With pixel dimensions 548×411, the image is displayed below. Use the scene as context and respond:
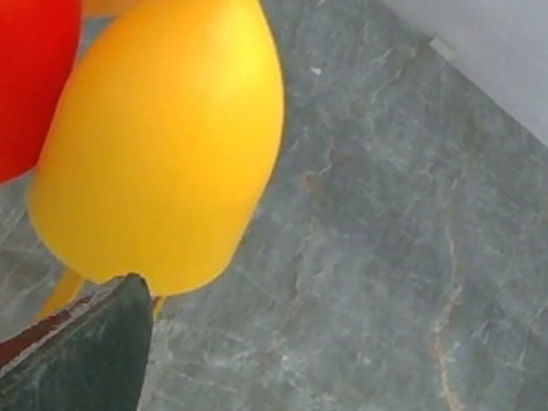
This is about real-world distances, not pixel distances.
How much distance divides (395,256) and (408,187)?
0.250 ft

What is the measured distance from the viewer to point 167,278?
29.3 centimetres

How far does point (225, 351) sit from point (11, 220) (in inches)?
6.02

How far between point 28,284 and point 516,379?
0.356m

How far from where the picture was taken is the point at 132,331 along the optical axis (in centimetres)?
14.4

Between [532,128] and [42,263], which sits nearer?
[42,263]

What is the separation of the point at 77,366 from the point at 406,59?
26.71 inches

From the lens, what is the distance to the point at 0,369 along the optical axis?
0.104 m

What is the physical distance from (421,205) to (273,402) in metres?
0.231

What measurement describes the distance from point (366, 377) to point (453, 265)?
140 mm

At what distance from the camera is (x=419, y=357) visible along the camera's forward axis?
1.864 ft

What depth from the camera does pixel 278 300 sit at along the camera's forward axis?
549 mm

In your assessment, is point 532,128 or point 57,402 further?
point 532,128

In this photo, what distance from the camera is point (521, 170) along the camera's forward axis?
73.8 cm

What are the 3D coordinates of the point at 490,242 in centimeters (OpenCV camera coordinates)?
(18.8, 3.2, 66.6)

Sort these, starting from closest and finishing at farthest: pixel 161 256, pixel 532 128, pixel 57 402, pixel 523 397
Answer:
1. pixel 57 402
2. pixel 161 256
3. pixel 523 397
4. pixel 532 128

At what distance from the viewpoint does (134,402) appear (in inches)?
5.69

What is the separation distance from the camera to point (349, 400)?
0.525 meters

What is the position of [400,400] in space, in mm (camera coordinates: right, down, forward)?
(89, 136, 542)

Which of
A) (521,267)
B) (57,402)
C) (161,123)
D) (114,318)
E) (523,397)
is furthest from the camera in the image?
(521,267)

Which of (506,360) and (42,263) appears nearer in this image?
(42,263)

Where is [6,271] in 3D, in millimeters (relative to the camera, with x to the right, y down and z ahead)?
(-153, 38, 488)

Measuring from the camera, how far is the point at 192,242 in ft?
0.932
